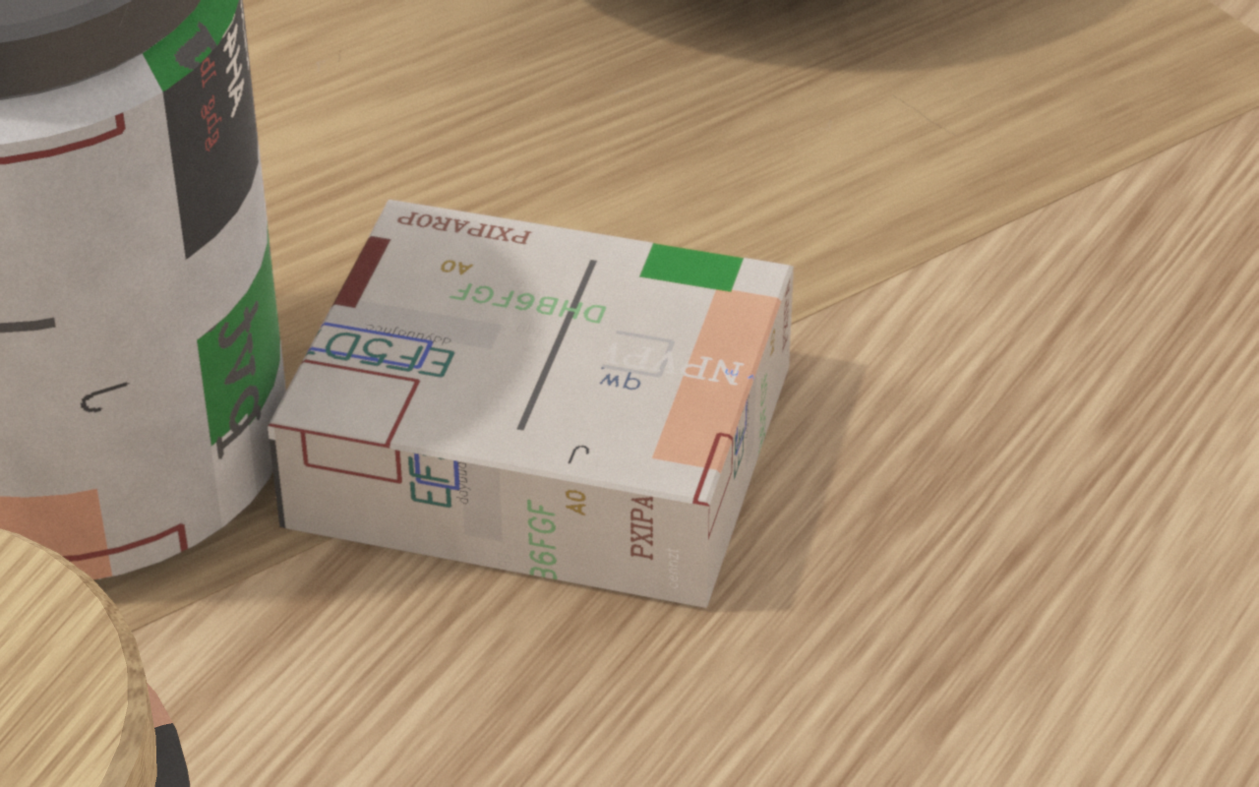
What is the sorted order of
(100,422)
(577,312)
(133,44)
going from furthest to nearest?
(577,312) > (100,422) > (133,44)

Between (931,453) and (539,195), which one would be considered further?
(539,195)

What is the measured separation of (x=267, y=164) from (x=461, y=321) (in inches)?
4.25

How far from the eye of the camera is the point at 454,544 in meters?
0.570

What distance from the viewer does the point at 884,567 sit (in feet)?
1.879

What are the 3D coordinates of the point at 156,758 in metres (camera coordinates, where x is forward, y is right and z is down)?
(0.358, -0.059, 0.045)

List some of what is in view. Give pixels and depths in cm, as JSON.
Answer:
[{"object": "box", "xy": [536, 401], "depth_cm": 56.5}]

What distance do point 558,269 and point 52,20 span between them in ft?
0.472

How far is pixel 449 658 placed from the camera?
55.4cm

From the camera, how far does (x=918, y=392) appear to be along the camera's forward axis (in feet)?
2.006

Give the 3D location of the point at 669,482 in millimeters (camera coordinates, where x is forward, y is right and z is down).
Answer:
(548, 8, 17)

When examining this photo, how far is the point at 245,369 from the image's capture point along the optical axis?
0.559 meters

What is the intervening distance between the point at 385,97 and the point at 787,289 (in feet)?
0.464

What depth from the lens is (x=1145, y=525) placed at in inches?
22.88

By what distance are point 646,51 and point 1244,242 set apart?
15.4 cm

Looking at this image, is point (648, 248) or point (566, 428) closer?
point (566, 428)

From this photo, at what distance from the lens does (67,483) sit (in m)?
0.544

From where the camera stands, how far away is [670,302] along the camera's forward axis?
0.588 m
